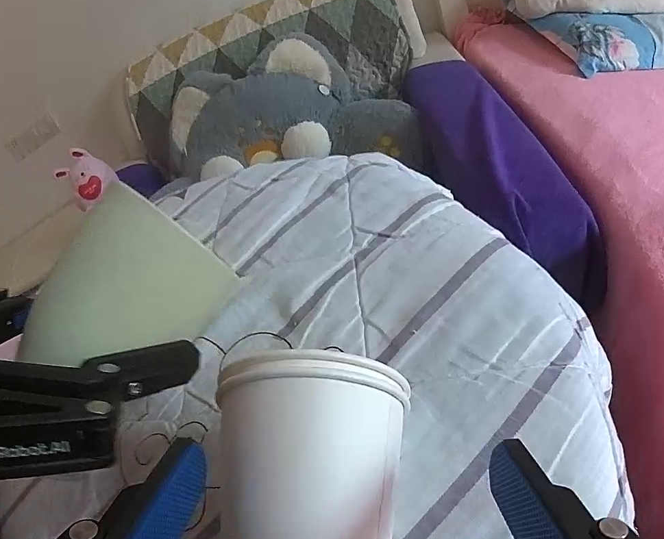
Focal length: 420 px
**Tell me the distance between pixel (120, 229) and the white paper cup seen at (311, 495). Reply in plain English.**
Roughly 0.112 m.

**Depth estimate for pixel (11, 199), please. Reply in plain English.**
Close to 1.278 m.

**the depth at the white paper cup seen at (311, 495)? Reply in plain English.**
Maybe 0.106 m.

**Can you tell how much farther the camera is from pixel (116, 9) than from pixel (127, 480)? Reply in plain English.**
The gap is 0.687 m.

